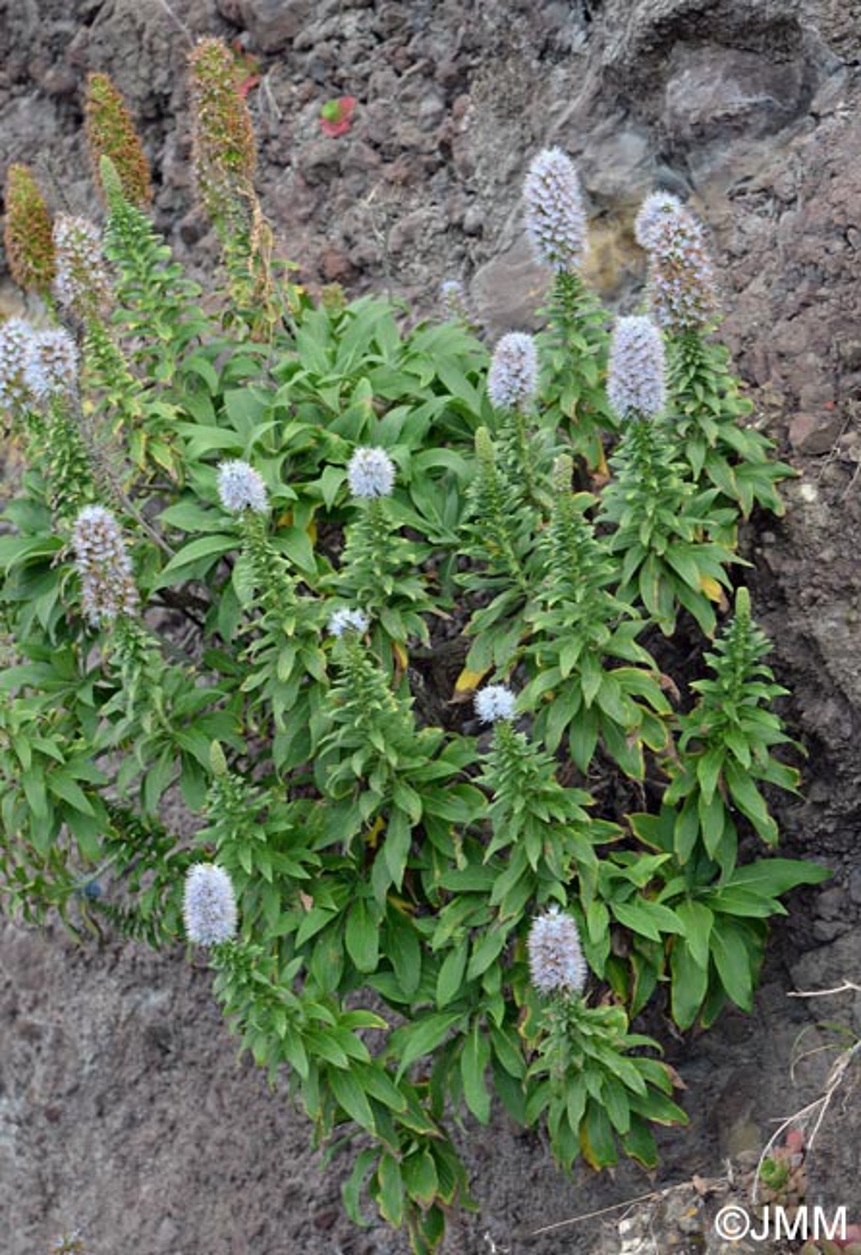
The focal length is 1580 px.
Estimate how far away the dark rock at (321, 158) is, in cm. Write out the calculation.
Edge pixels: (318, 137), (318, 185)
Real span ~ 22.8 cm
Span in the image = 185 - 137 = 48 px
Depth = focal length * real span / span in the image = 1580 * 22.8 / 48 = 750.5 cm
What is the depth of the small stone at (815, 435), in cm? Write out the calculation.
Edge pixels: (788, 429), (842, 429)
Real span ~ 16.5 cm
Span in the image = 842 - 788 = 54 px
Depth = focal length * real span / span in the image = 1580 * 16.5 / 54 = 482.8 cm
